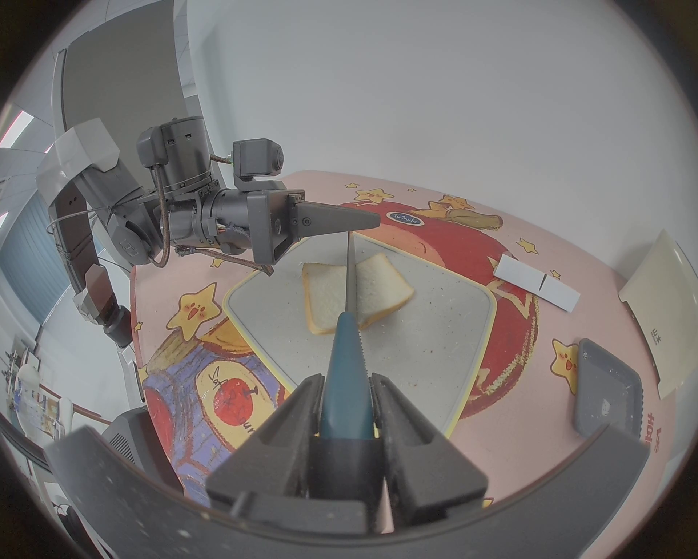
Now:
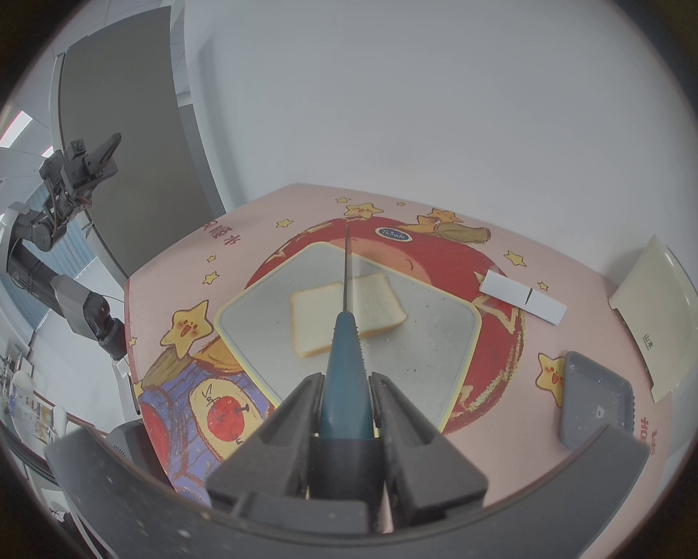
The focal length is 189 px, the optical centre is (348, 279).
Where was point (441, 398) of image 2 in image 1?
[458, 381]
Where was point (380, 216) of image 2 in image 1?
[391, 201]
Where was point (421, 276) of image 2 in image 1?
[434, 259]
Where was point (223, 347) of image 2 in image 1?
[231, 328]
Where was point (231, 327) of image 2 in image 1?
[240, 308]
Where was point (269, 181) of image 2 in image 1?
hidden
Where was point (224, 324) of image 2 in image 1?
[232, 306]
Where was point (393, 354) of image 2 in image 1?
[409, 335]
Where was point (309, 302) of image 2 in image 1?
[322, 281]
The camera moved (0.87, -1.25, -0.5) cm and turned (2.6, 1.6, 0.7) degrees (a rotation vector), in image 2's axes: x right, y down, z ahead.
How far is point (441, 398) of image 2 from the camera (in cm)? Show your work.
Same point in image 1: (458, 381)
Lens distortion: too large to triangulate
Estimated depth ≈ 12.9 cm
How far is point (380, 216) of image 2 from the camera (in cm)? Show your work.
Same point in image 1: (391, 201)
Lens distortion: small
Without the rotation = (391, 201) rotated by (-2.6, -1.6, -0.7) degrees = (384, 211)
Parallax in y = 211 - 216 = -5 px, too small to triangulate
Estimated depth ≈ 36.9 cm
